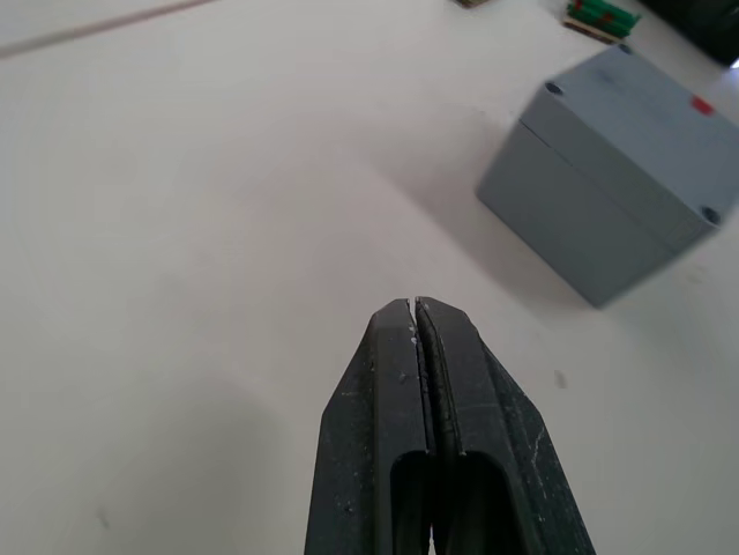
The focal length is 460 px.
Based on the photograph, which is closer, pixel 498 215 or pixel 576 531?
pixel 576 531

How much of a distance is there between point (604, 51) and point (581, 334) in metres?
0.119

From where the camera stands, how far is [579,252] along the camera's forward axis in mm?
184

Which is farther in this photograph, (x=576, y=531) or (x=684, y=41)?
(x=684, y=41)

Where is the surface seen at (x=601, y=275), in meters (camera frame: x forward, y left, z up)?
(0.182, -0.093, 0.000)

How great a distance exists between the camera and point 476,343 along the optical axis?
0.073 meters

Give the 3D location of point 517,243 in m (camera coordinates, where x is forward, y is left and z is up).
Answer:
(0.199, -0.065, 0.014)

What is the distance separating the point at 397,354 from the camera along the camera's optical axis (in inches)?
2.83

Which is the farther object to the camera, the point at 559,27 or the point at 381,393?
the point at 559,27

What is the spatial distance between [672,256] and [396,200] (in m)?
0.105

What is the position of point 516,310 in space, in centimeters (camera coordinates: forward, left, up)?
(18.1, -5.8, -1.4)

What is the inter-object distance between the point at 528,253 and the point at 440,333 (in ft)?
0.450

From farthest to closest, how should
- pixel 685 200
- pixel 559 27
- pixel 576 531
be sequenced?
pixel 559 27
pixel 685 200
pixel 576 531

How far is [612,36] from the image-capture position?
31.6cm

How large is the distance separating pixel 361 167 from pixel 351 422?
151mm

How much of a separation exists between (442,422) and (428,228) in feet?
0.442

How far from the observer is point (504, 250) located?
19.6cm

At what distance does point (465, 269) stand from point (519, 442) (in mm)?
128

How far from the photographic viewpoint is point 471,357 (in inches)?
2.75

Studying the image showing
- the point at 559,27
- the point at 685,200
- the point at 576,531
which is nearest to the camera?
the point at 576,531

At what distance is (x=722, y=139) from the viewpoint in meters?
0.173

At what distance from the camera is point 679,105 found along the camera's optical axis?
179 millimetres

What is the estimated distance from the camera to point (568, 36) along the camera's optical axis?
30.7cm
